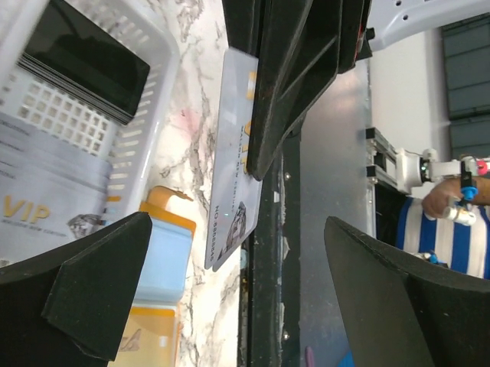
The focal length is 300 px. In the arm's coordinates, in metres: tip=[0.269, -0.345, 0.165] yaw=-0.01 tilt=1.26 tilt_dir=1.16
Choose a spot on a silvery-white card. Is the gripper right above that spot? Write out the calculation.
Silvery-white card: at (235, 191)
Going straight down, the gripper lands at: (234, 224)
Gap right in the image: about -0.012 m
Gap up in the image: about 0.014 m
Image right, in the arm's axes = (cos(yaw), sin(yaw)) = (cos(-0.01), sin(-0.01)) = (1.000, -0.010)
Image up, in the arm's axes = (-sin(yaw), cos(yaw)) = (0.010, 1.000)
Move = gap right * image right + gap up * image up = -0.012 * (1.000, -0.010) + 0.014 * (0.010, 1.000) = (-0.012, 0.014) m
Goal = tip + move = (0.269, -0.345) + (-0.012, 0.014) = (0.257, -0.331) m
Distance to move = sqrt((-0.012)^2 + 0.014^2) = 0.018 m
Lined up (within 0.02 m)? 0.018 < 0.02, so yes
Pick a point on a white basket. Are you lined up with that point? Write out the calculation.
White basket: at (29, 99)
Going straight down, the gripper lands at: (234, 224)
Gap right in the image: about -0.061 m
Gap up in the image: about 0.089 m
Image right, in the arm's axes = (cos(yaw), sin(yaw)) = (cos(-0.01), sin(-0.01)) = (1.000, -0.010)
Image up, in the arm's axes = (-sin(yaw), cos(yaw)) = (0.010, 1.000)
Move = gap right * image right + gap up * image up = -0.061 * (1.000, -0.010) + 0.089 * (0.010, 1.000) = (-0.060, 0.090) m
Goal = tip + move = (0.269, -0.345) + (-0.060, 0.090) = (0.209, -0.255) m
Distance to move = sqrt((-0.060)^2 + 0.090^2) = 0.108 m
Lined up (within 0.02 m)? 0.108 >= 0.02, so no
